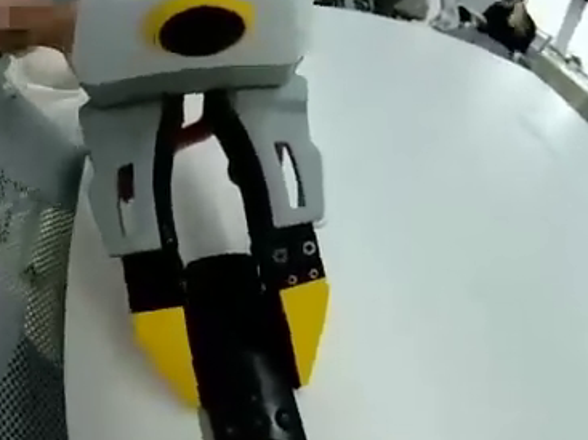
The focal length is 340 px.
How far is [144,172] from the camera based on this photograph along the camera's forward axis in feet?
0.38

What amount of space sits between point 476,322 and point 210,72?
0.634 feet

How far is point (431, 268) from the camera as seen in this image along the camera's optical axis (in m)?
0.20

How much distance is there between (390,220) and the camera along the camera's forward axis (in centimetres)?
22.4

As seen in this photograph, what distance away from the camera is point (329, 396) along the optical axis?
0.464 ft

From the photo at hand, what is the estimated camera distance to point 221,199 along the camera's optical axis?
0.21m

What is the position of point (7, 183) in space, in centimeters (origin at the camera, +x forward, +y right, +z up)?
(18.0, -20.0, 4.3)

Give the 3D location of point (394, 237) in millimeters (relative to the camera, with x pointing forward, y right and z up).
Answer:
(214, 65, -9)

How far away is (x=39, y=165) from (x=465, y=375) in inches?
12.69

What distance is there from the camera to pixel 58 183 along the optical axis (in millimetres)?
223

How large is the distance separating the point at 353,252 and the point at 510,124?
1.303 feet

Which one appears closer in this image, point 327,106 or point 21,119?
point 21,119

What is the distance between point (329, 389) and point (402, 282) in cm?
8.0

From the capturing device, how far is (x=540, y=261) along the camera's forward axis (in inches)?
9.22

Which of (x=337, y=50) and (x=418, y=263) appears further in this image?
(x=337, y=50)

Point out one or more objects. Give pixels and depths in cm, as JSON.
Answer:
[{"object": "remote", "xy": [255, 380], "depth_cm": 12.7}]

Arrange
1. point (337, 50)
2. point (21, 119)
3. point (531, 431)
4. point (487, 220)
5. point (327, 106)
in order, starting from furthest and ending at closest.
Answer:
point (337, 50)
point (327, 106)
point (487, 220)
point (21, 119)
point (531, 431)

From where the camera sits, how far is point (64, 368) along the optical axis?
128mm
